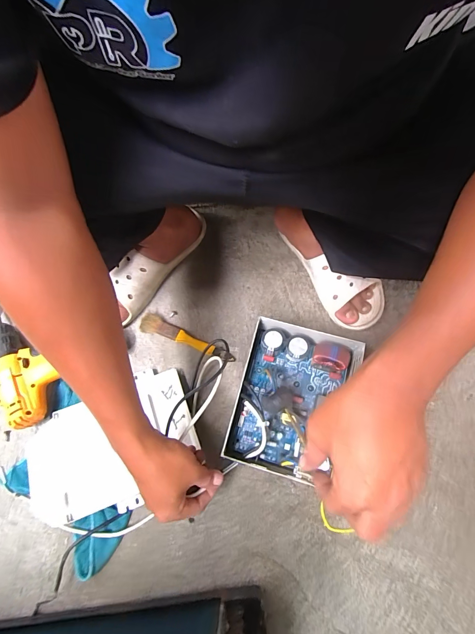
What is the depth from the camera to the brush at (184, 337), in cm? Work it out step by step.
Edges: (139, 323), (234, 356)
Real span across the view ≈ 17.2 cm
Span in pixels = √((234 - 139)² + (356 - 323)²) = 101 px
Focal length ≈ 310 px
Depth = focal length × real span / span in pixels = 310 × 17.2 / 101 = 52.8 cm
